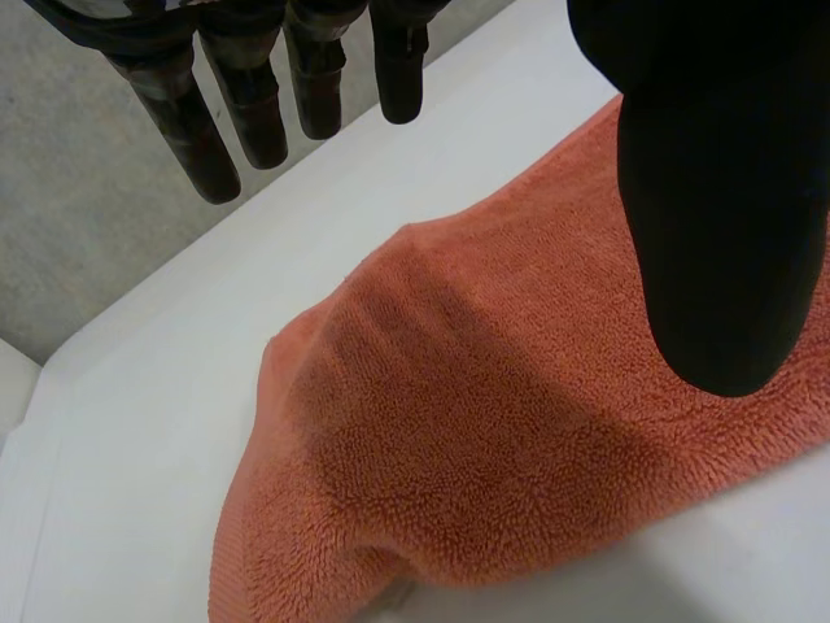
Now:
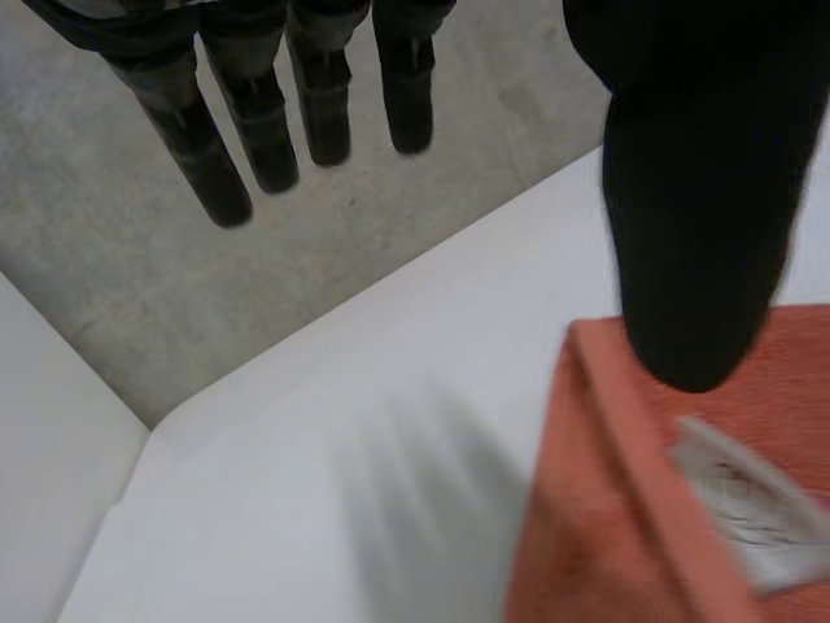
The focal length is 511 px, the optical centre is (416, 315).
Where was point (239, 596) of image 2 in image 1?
[144, 458]
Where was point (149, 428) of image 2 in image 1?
[40, 364]
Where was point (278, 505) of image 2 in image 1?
[173, 387]
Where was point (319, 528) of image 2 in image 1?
[210, 393]
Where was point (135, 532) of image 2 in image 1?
[39, 444]
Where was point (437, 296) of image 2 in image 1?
[310, 196]
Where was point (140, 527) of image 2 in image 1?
[44, 439]
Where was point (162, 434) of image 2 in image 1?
[52, 366]
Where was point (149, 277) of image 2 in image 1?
[7, 207]
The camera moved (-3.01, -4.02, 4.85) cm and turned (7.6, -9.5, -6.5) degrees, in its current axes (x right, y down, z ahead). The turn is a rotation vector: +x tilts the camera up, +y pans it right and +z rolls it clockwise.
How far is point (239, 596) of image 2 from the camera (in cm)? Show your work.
Same point in image 1: (144, 458)
Lens distortion: small
Without the rotation = (144, 458) rotated by (-7.6, 9.5, 6.5) degrees = (219, 494)
Parallax in y = 494 − 596 = -102 px
Pixels from centre = 494 − 315 = 179 px
Depth = (focal length × move down − pixels from centre × move ahead) / parallax = (511 × (-4.02) − 179 × 4.85) / (-102) = (-2054.22 − 868.15) / (-102) = -2922.37 / (-102) = 28.7 cm
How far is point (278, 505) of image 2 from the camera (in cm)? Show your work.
Same point in image 1: (173, 387)
Lens distortion: small
Without the rotation = (173, 387) rotated by (-7.6, 9.5, 6.5) degrees = (256, 428)
Parallax in y = 428 − 505 = -77 px
Pixels from centre = 428 − 315 = 113 px
Depth = (focal length × move down − pixels from centre × move ahead) / parallax = (511 × (-4.02) − 113 × 4.85) / (-77) = (-2054.22 − 548.05) / (-77) = -2602.27 / (-77) = 33.8 cm
